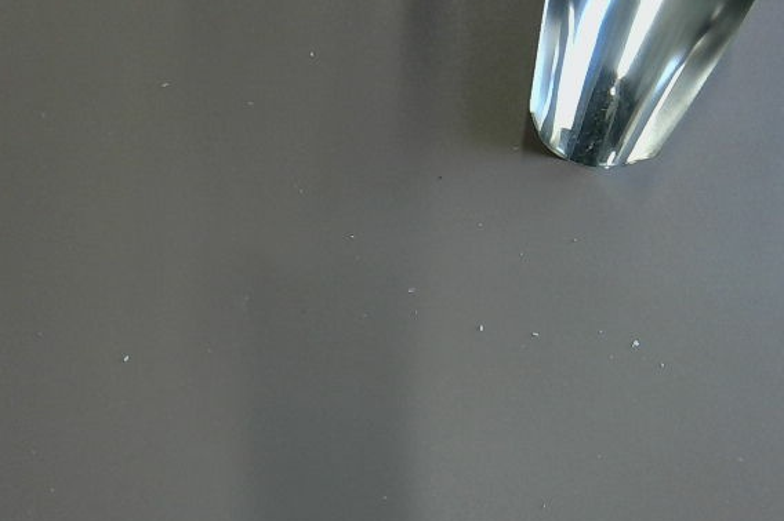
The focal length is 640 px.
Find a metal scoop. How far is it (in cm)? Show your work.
Location: (646, 8)
Endpoints: (541, 28), (719, 56)
Span in the image = sqrt((719 - 541)^2 + (56 - 28)^2) = 180 px
True span: about 8.8 cm
Depth = focal length * true span / span in the image = 640 * 8.8 / 180 = 31.3 cm
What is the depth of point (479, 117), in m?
0.341
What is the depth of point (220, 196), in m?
0.351
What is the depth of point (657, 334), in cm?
33.6
